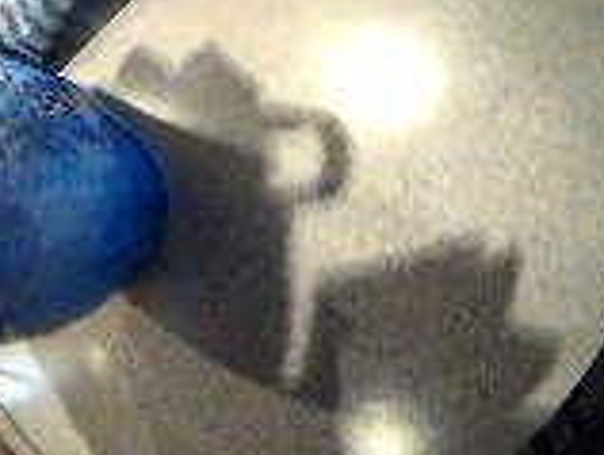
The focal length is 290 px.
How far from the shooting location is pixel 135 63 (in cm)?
7.6

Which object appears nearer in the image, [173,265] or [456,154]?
[456,154]

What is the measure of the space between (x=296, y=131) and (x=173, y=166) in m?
0.037

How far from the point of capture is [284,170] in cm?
6.6

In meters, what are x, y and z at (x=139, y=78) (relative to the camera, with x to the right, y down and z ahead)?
(-0.053, -0.048, 0.076)

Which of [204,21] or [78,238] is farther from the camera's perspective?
[204,21]

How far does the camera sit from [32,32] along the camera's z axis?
6.6 centimetres

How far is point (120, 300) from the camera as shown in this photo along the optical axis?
85mm

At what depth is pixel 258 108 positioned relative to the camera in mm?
66

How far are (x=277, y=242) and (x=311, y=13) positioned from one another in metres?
0.056

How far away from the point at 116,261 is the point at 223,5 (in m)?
0.078

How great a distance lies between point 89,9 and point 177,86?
3.34 inches

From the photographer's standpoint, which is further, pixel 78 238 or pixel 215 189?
pixel 215 189

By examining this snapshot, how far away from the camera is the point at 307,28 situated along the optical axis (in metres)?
0.060

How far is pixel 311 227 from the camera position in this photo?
2.57 inches

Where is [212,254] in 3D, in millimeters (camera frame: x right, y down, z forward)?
(-22, 8, 73)

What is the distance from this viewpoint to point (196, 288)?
7.6 centimetres

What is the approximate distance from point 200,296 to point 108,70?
0.089m

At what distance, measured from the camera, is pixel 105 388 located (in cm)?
9.0

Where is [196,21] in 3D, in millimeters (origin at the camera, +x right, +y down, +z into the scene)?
(-29, -62, 68)

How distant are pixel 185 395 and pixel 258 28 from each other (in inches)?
4.24
